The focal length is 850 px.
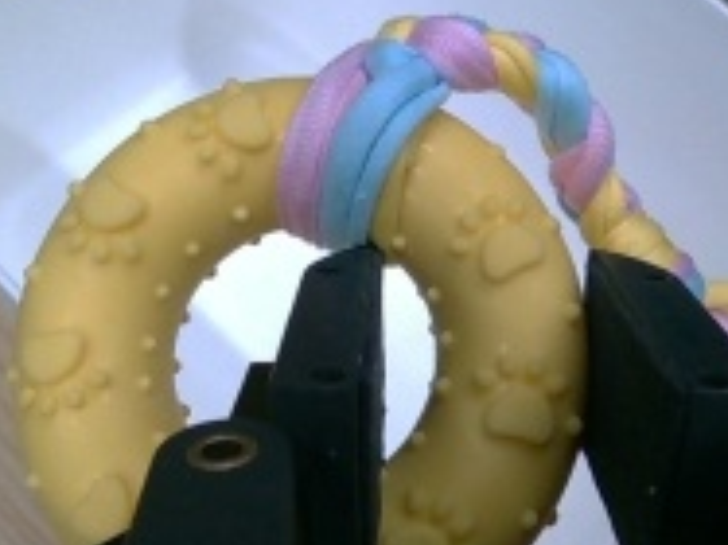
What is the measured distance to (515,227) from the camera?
0.095m

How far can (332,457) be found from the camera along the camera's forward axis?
74 mm

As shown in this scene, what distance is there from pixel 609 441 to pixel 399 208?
0.035 meters

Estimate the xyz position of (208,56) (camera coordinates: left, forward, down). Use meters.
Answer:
(0.065, 0.362, -0.091)

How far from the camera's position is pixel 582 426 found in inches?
3.70

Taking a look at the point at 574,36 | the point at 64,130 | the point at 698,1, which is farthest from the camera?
the point at 64,130

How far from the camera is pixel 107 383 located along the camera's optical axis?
0.322ft

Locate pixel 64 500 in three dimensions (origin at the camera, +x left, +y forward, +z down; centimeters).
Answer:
(3.3, 9.6, 2.5)

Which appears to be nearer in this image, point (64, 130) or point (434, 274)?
point (434, 274)

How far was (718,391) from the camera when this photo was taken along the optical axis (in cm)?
7.0

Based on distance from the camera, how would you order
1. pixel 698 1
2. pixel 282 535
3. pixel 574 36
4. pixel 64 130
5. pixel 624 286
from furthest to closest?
pixel 64 130
pixel 574 36
pixel 698 1
pixel 624 286
pixel 282 535

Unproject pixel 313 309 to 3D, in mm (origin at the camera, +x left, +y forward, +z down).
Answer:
(5, 87, 4)

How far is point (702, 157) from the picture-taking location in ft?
0.836

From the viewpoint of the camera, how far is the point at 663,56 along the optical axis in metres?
0.247

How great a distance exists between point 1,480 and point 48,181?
11.7cm

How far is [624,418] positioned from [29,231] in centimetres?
29.5

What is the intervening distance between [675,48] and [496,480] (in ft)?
0.629

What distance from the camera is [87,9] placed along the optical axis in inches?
12.33

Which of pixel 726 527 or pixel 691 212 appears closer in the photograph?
pixel 726 527

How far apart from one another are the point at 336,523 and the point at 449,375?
0.025m

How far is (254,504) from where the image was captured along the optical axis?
0.065 metres

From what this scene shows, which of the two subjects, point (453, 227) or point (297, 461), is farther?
point (453, 227)
